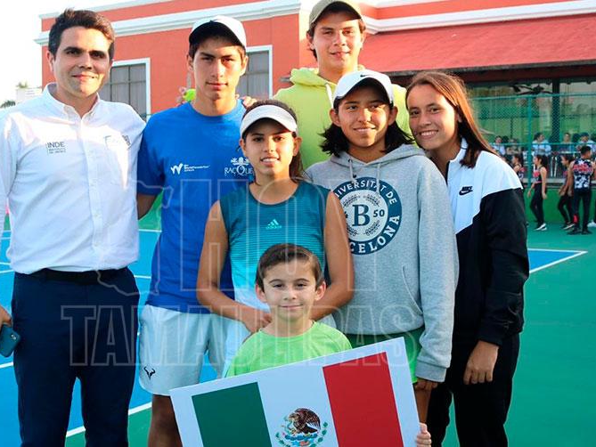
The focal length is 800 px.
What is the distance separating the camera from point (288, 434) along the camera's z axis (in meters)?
2.70

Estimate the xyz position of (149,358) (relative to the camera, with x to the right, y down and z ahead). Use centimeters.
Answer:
(-65, 59, 348)

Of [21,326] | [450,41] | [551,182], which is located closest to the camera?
[21,326]

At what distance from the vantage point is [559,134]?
63.8 feet

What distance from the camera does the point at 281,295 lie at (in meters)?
2.86

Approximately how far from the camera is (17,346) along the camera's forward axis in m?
3.22

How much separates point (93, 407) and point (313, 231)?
1239mm

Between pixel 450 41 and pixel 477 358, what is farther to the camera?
pixel 450 41

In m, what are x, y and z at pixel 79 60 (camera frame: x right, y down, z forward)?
(-0.89, -0.67, 3.23)

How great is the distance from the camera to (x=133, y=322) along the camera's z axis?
3418mm

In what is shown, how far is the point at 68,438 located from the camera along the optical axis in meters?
4.59

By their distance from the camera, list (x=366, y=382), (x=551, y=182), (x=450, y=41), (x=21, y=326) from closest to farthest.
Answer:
(x=366, y=382) → (x=21, y=326) → (x=551, y=182) → (x=450, y=41)

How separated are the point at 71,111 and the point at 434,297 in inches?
65.2

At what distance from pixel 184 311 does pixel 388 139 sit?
3.67 feet

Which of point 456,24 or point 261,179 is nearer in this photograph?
point 261,179

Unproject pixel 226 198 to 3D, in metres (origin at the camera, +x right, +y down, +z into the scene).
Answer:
(-0.28, -0.10, 3.13)

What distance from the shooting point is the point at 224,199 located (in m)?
3.13

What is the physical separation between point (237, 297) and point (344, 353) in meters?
0.68

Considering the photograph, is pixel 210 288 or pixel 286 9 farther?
pixel 286 9

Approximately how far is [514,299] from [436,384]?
17.9 inches

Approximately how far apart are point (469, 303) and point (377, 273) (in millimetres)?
427

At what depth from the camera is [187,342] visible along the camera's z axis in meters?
3.43

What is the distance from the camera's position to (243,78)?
26569mm
